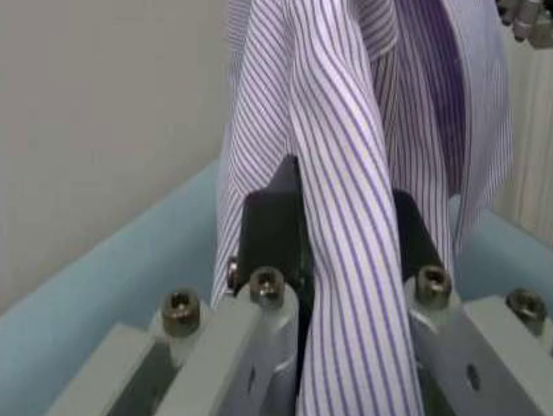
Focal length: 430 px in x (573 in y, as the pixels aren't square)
Q1. Depth of point x=66, y=192 from the viewer? Answer in inches. Round it. Answer in JSON.
A1. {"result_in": 26}

Q2. Estimate the true distance between point x=134, y=300 and point x=271, y=243. Answer in inches. Round it. Answer in JSON.
A2. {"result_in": 23}

Q3. From where this photo was taken, how far away is point x=438, y=315? Answer in inches. Round it. Answer in JSON.
A3. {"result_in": 4}

Q4. which of point x=338, y=285 and point x=134, y=300 does the camera see from farther away
Answer in JSON.
A4. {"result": "point x=134, y=300"}

Q5. Camera-wise, point x=159, y=80 or point x=450, y=334, which is closer? Answer in JSON.
A5. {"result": "point x=450, y=334"}

Q6. Determine whether point x=271, y=243 is located at a distance greater than 2.2 inches from the camera. Answer in JSON.
A6. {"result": true}

